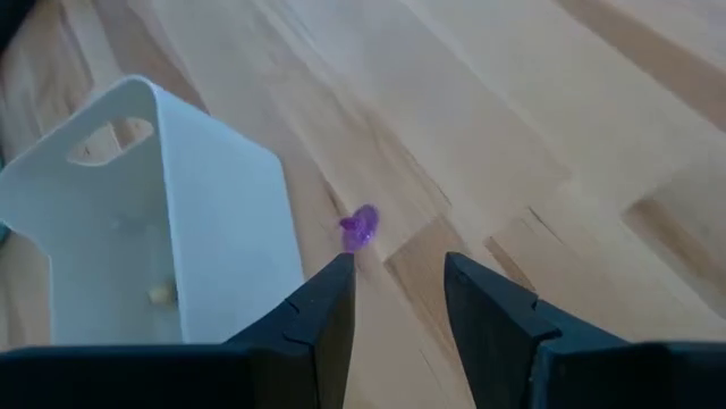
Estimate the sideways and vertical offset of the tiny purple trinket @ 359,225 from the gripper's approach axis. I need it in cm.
1.6 cm left, then 2.0 cm down.
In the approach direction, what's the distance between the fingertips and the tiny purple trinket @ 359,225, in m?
Around 0.077 m.
